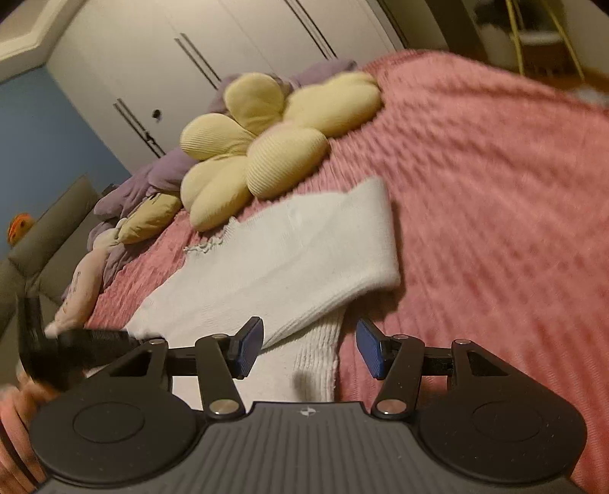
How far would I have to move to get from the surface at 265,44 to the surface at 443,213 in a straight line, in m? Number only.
2.046
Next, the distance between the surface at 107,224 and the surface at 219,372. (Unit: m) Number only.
1.366
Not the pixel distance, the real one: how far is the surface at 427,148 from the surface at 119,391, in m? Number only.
0.337
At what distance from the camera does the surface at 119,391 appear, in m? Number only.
0.053
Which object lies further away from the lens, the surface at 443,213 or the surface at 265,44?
surface at 265,44
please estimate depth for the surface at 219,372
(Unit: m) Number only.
0.071
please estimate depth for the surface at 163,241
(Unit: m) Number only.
0.731
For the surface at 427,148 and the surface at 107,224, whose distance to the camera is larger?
surface at 107,224
